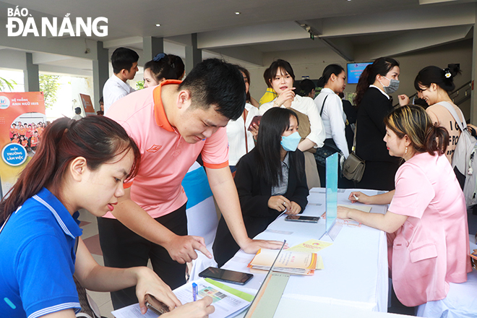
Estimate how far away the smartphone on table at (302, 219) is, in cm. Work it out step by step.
Edges: (285, 217), (318, 219)
Actual size ~ 15.8 cm
Apparent size = sqrt((318 - 285)**2 + (219 - 217)**2) = 33 px
Focal length ~ 350 px
Distance from the camera = focal length * actual size / apparent size = 350 * 15.8 / 33 = 167.6 cm
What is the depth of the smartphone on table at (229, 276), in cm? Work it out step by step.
Edges: (201, 271), (249, 280)
Actual size ~ 14.4 cm
Apparent size = sqrt((249 - 201)**2 + (280 - 271)**2) = 49 px
Distance from the camera = focal length * actual size / apparent size = 350 * 14.4 / 49 = 102.9 cm
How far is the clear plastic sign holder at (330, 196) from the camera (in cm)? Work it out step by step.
Edges: (336, 152), (331, 240)
Actual size ~ 34.7 cm
Apparent size = sqrt((336 - 331)**2 + (240 - 152)**2) = 88 px
Distance from the camera = focal length * actual size / apparent size = 350 * 34.7 / 88 = 138.0 cm
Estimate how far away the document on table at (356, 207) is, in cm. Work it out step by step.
Edges: (337, 204), (371, 209)
Actual size ~ 17.9 cm
Apparent size = sqrt((371 - 337)**2 + (209 - 204)**2) = 34 px
Distance from the camera = focal length * actual size / apparent size = 350 * 17.9 / 34 = 184.3 cm
